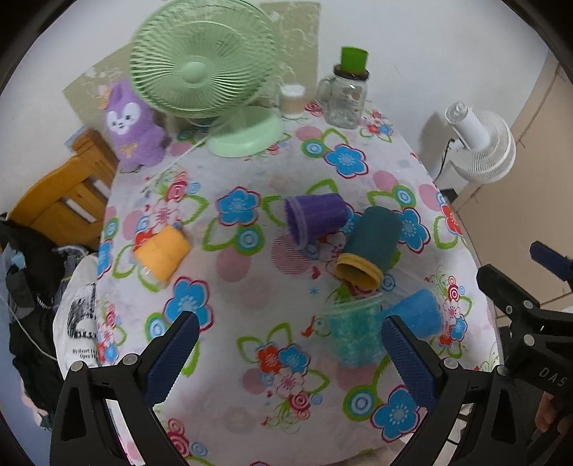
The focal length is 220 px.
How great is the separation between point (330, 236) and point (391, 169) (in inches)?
8.11

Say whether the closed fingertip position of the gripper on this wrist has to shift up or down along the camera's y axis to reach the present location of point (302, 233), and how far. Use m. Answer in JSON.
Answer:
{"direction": "up", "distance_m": 0.054}

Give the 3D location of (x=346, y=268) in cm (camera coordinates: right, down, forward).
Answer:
(8.1, 2.6, 29.7)

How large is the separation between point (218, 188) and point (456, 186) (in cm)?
149.4

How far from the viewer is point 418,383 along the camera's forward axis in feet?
0.22

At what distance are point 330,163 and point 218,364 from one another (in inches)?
15.18

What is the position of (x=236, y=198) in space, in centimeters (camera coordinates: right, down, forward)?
(-9.0, -8.8, 36.3)

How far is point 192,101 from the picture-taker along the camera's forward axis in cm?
23.8

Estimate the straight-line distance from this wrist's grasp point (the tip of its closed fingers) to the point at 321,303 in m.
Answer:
0.17

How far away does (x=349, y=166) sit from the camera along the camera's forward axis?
384mm

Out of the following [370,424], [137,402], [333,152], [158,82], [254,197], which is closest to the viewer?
[137,402]

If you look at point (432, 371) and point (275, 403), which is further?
point (275, 403)

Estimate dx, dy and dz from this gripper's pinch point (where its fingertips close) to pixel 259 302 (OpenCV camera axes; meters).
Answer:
(-0.039, 0.037, 0.167)

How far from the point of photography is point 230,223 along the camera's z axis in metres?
0.34

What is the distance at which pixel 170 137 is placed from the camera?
1.476ft

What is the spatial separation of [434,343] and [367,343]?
146mm

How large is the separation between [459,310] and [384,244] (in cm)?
19.1

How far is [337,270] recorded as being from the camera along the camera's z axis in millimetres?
297

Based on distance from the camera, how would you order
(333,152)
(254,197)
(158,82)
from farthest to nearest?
(333,152)
(254,197)
(158,82)

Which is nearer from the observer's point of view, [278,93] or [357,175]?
[357,175]

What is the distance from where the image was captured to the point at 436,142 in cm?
70.4

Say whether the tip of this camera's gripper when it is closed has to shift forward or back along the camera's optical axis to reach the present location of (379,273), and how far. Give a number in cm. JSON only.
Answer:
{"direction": "forward", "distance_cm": 12.2}

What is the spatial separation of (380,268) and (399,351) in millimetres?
183

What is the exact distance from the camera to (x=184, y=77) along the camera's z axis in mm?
193

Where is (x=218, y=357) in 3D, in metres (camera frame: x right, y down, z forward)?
(-0.097, 0.150, 0.269)

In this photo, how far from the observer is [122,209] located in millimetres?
372
